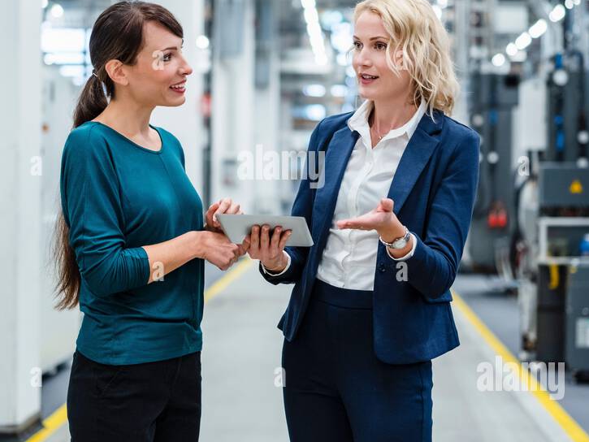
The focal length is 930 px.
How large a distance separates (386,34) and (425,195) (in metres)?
0.35

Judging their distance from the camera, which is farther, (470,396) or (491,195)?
(491,195)

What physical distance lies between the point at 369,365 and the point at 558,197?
16.5 feet

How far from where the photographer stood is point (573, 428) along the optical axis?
5244mm

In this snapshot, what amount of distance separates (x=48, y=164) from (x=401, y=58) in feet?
15.4

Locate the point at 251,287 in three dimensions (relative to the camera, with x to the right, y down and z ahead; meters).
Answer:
(-0.57, 0.87, 12.20)

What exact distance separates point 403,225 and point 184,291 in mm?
515

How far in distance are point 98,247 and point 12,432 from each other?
3273 millimetres

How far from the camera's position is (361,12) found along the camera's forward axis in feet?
6.59

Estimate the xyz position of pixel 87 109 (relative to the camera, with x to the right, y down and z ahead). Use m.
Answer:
(-0.47, -0.25, 2.08)

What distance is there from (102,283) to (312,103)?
33.1 m

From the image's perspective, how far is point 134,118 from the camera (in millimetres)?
2042

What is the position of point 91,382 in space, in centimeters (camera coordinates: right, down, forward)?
(-43, 34, 197)

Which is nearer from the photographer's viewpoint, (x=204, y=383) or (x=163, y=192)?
(x=163, y=192)

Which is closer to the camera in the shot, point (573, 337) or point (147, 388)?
point (147, 388)

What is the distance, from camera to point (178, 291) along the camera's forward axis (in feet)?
6.68

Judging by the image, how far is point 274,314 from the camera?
9.63m

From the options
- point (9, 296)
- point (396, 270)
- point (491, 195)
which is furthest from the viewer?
point (491, 195)

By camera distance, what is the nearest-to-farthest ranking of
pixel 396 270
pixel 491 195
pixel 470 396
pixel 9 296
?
pixel 396 270 → pixel 9 296 → pixel 470 396 → pixel 491 195

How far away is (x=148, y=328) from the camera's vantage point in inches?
77.7

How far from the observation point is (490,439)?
500cm

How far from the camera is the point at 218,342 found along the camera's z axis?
7839 millimetres

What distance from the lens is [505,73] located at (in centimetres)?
1139
